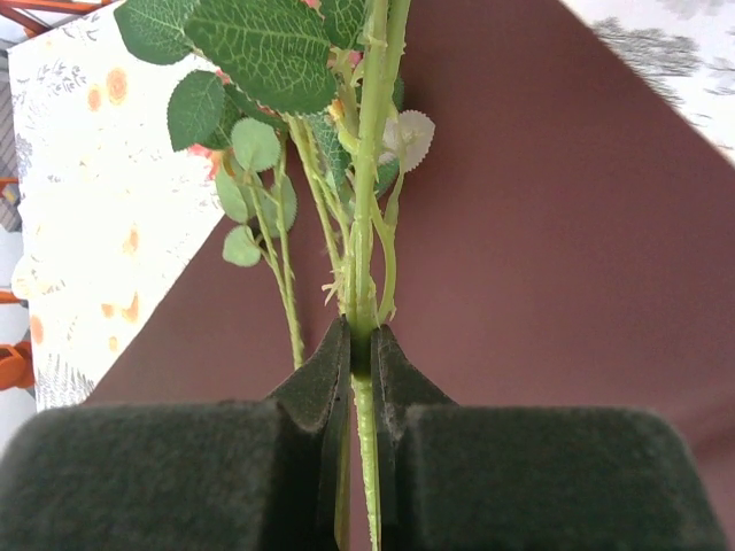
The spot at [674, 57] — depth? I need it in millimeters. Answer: 188 millimeters
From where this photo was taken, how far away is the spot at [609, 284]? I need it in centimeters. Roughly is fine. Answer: 21 centimeters
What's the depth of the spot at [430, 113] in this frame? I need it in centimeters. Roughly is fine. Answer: 25 centimeters
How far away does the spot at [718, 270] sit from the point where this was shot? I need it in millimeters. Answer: 187 millimeters
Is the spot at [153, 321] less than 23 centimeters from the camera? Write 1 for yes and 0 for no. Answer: 0
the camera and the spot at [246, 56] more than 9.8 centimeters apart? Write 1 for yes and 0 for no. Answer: 1
